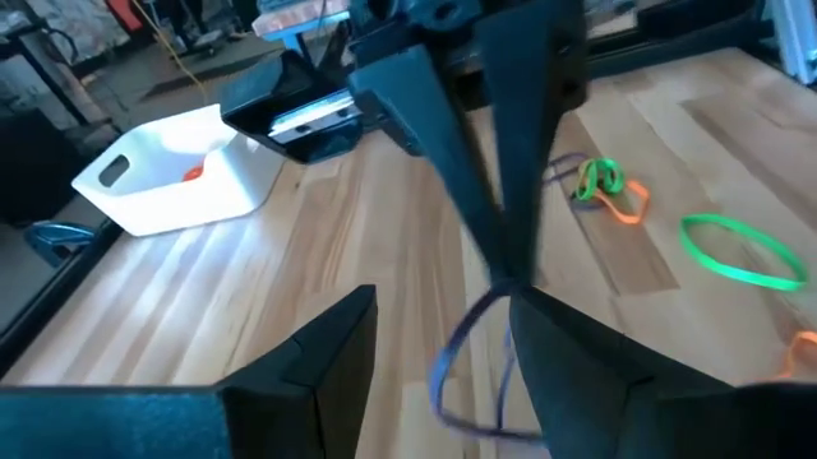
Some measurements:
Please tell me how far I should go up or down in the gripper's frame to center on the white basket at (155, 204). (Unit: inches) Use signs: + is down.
2.6

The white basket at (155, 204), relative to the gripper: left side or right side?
left

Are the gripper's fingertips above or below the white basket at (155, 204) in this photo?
below

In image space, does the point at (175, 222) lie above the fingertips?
yes

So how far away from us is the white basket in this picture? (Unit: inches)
17.2

